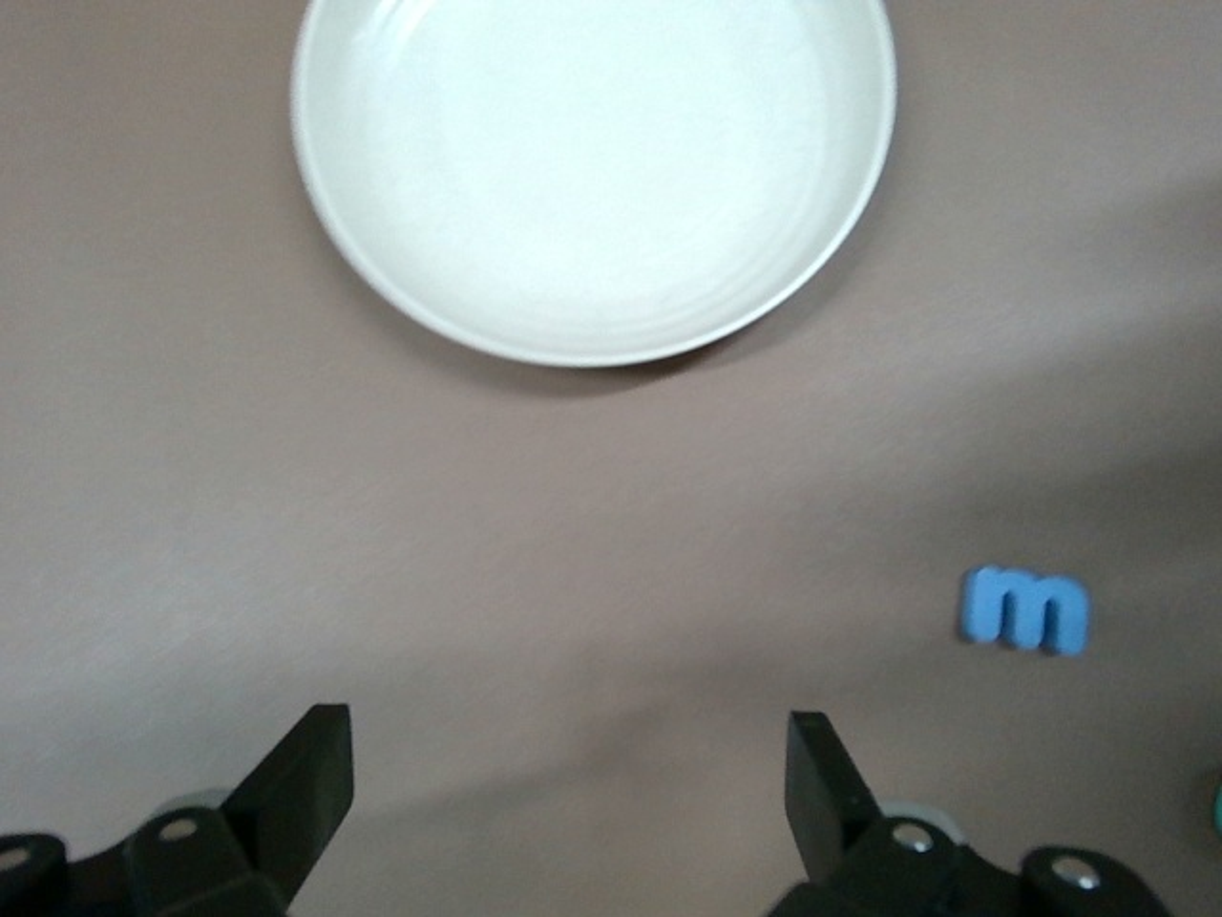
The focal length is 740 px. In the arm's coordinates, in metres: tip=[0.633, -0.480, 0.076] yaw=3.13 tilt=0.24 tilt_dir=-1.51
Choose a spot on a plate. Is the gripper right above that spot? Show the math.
Plate: at (575, 182)
Going straight down, the gripper lands at: (591, 691)
Error right in the image ≈ -0.004 m
Error up in the image ≈ 0.177 m
Image right, in the arm's axes = (cos(yaw), sin(yaw)) = (cos(3.13), sin(3.13)) = (-1.000, 0.012)
Image up, in the arm's axes = (-sin(yaw), cos(yaw)) = (-0.012, -1.000)
Move = error right × image right + error up × image up = -0.004 × (-1.000, 0.012) + 0.177 × (-0.012, -1.000) = (0.002, -0.177) m
New position = tip + move = (0.633, -0.480) + (0.002, -0.177) = (0.635, -0.657) m
Length of the move = √(0.002² + (-0.177)²) = 0.177 m
Lined up (within 0.02 m)? 0.177 ≥ 0.02, so no
